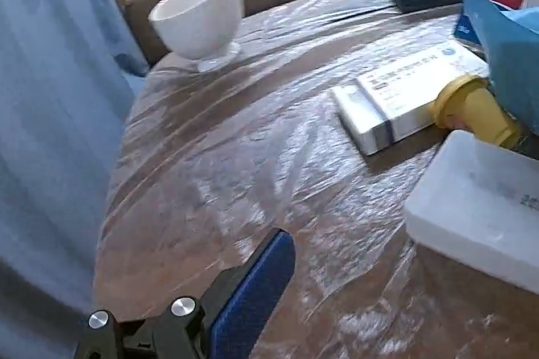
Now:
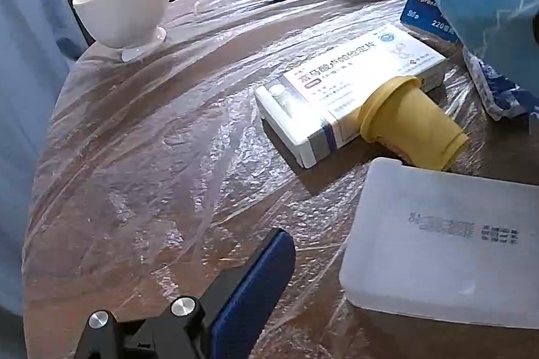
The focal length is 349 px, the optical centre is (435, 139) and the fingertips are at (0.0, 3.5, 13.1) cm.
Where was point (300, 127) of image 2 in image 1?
[370, 122]
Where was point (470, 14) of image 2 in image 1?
[509, 39]
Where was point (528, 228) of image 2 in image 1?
out of view
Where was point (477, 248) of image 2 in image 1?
[518, 215]
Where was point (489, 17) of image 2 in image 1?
[527, 41]
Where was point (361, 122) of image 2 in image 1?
[434, 109]
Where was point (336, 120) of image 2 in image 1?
[396, 117]
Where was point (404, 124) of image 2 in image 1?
[470, 110]
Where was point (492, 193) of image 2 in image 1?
[535, 171]
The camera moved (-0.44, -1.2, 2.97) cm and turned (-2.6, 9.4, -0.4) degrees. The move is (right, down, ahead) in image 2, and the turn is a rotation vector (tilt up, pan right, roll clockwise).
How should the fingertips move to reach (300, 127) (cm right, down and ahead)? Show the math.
In image 1: (370, 122)
Lens distortion: small
Without the rotation = (370, 122) rotated by (2.6, -9.4, 0.4) degrees = (308, 104)
Disparity in y = 104 - 127 = -23 px
Pixels from centre = 104 - 139 = -35 px
Depth = (focal length · move down - pixels from centre · move ahead) / disparity = (349 · (-1.2) - (-35) · 2.97) / (-23) = (-418.8 - (-103.95)) / (-23) = -314.85 / (-23) = 13.7 cm
Right of the camera ≈ -5.6 cm
Down from the camera ≈ -0.5 cm
From the fingertips = (right, down, depth) - fingertips = (-5.6, -0.5, 13.7) - (0.0, 3.5, 13.1) = (-5.6, -4.0, 0.6) cm
Between the fingers? no
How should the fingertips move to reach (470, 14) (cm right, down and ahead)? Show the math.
In image 1: (509, 39)
Lens distortion: too large to triangulate
Estimated depth ≈ 12.0 cm
Right of the camera ≈ 1.3 cm
Down from the camera ≈ -4.5 cm
From the fingertips = (right, down, depth) - fingertips = (1.3, -4.5, 12.0) - (0.0, 3.5, 13.1) = (1.3, -8.0, -1.1) cm
Between the fingers? no
